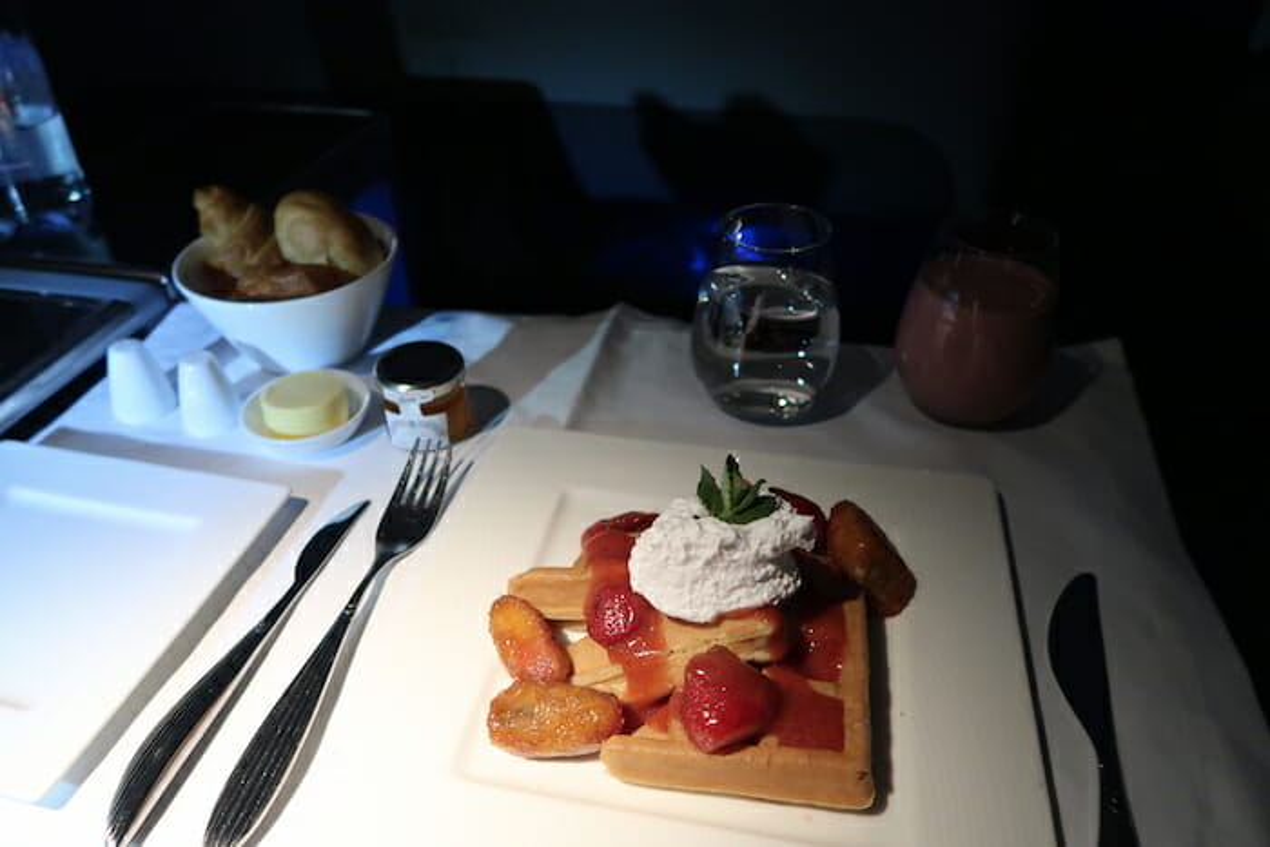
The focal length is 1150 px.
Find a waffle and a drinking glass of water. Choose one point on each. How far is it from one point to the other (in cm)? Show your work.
Waffle: at (768, 753), depth ≈ 40.6 cm
Drinking glass of water: at (768, 314), depth ≈ 55.3 cm
Gap in the image plane ≈ 17.0 cm
Depth gap = 55.3 - 40.6 = 14.7 cm
Total distance = sqrt(gap in the image plane^2 + depth gap^2) = sqrt(17.0^2 + 14.7^2) = 22.5 cm
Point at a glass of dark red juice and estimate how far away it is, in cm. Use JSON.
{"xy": [980, 318], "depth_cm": 53.3}
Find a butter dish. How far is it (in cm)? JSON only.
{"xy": [318, 438], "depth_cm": 55.0}
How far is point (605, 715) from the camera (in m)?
0.415
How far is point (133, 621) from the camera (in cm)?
46.6
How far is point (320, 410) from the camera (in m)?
0.551
